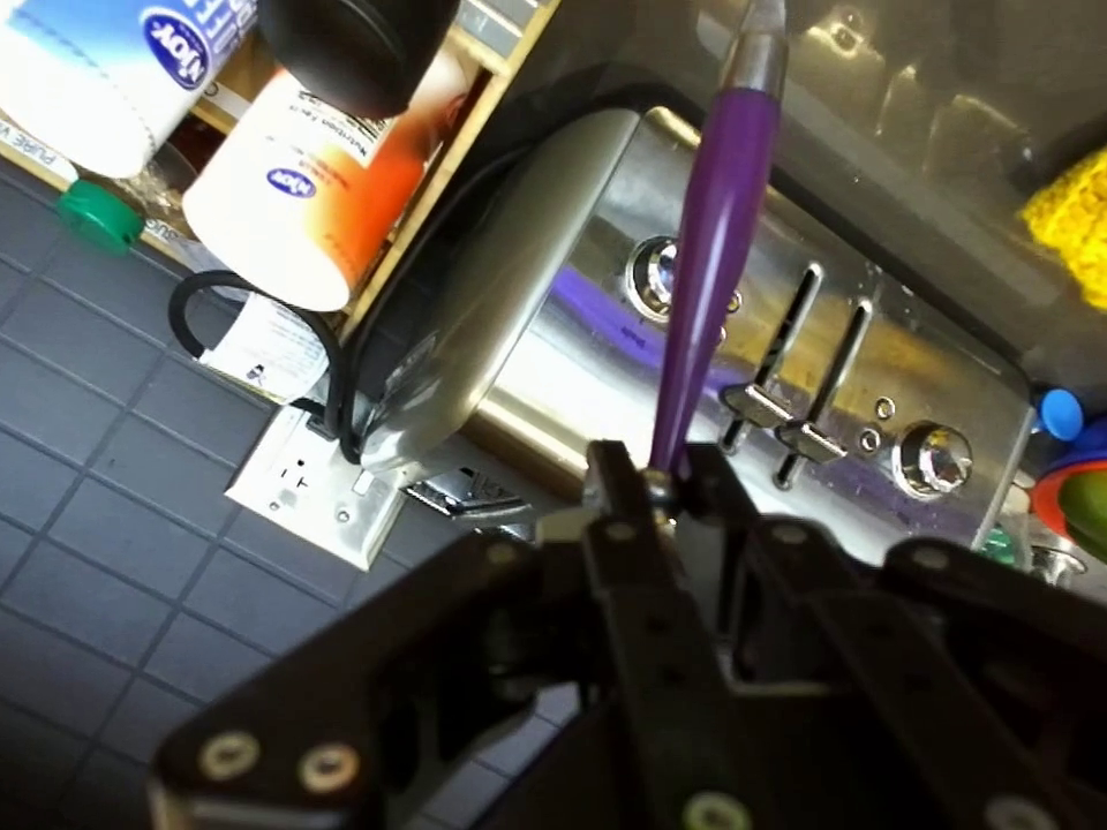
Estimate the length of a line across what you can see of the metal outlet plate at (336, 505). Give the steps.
Actual span ≈ 11.2 cm
Edge pixels: (256, 448), (389, 528)
Span in the image = √((389 − 256)² + (528 − 448)²) = 155 px
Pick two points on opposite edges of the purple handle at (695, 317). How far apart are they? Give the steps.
Actual span ≈ 6.6 cm
Edge pixels: (659, 468), (751, 89)
Span in the image = √((751 − 659)² + (468 − 89)²) = 390 px
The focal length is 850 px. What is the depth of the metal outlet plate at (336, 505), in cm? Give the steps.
Distance = focal length × actual span / span in the image = 850 × 11.2 / 155 = 61.4 cm
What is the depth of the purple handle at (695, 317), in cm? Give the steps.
Distance = focal length × actual span / span in the image = 850 × 6.6 / 390 = 14.4 cm
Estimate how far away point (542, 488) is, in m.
0.408
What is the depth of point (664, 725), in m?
0.082
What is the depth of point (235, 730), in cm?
8.8
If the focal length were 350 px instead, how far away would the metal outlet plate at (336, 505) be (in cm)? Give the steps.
Distance = focal length × actual span / span in the image = 350 × 11.2 / 155 = 25.3 cm
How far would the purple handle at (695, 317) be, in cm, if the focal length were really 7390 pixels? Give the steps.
Distance = focal length × actual span / span in the image = 7390 × 6.6 / 390 = 125.1 cm
